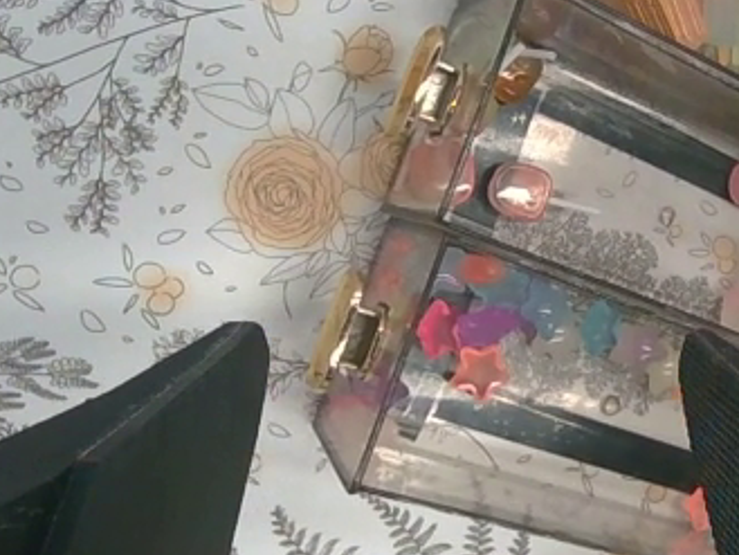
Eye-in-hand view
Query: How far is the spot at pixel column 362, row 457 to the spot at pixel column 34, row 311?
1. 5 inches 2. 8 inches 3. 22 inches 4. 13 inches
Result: 1. 5 inches
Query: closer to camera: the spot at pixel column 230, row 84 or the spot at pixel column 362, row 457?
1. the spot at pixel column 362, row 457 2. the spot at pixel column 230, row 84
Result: 1. the spot at pixel column 362, row 457
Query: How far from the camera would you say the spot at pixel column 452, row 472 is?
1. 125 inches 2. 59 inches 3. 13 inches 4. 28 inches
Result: 3. 13 inches
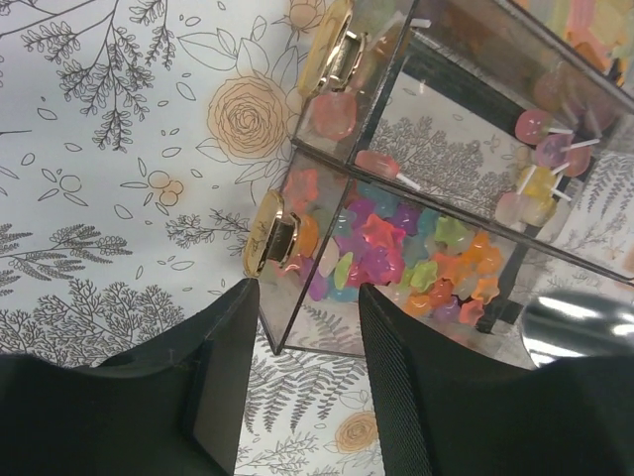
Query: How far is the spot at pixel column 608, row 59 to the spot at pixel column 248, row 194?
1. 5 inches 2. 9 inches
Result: 2. 9 inches
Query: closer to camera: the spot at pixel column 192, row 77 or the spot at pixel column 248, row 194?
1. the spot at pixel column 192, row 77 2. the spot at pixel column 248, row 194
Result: 1. the spot at pixel column 192, row 77
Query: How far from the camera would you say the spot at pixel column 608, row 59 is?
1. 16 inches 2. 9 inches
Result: 2. 9 inches
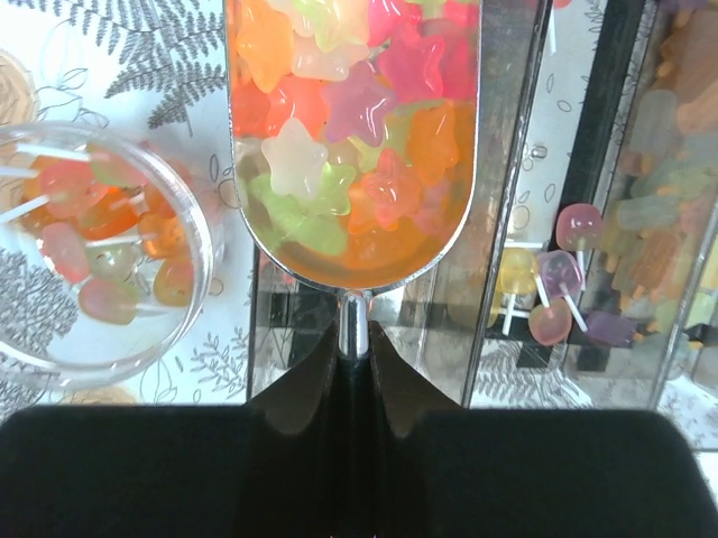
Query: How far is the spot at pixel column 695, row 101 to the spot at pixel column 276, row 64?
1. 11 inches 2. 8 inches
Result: 2. 8 inches
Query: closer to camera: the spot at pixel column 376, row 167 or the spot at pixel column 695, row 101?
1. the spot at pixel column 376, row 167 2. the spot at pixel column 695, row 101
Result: 1. the spot at pixel column 376, row 167
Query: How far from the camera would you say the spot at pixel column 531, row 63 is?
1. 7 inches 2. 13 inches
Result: 1. 7 inches
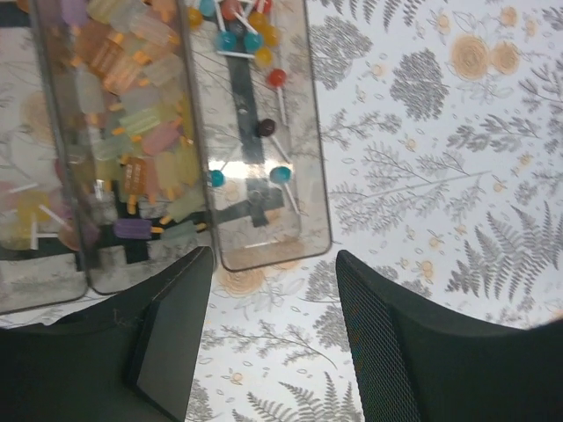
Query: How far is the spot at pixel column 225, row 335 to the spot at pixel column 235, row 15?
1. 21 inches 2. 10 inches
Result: 2. 10 inches
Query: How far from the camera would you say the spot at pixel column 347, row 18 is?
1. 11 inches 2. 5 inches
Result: 1. 11 inches
